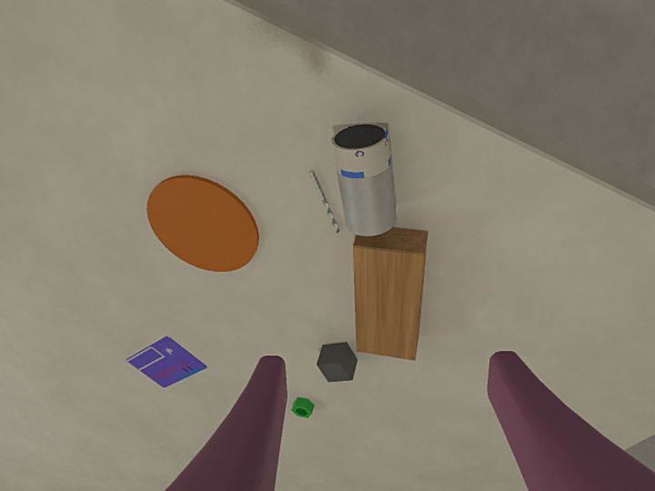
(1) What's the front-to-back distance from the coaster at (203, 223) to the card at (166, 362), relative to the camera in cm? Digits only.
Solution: 14.8
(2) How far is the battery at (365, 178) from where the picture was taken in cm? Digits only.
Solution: 29.3
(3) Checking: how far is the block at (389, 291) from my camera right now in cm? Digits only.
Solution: 35.6
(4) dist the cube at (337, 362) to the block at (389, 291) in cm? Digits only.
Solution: 10.3
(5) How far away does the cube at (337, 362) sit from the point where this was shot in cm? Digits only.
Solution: 42.7
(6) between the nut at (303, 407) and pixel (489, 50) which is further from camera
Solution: pixel (489, 50)
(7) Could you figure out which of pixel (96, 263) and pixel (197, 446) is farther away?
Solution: pixel (197, 446)
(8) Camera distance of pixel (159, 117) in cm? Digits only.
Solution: 34.1
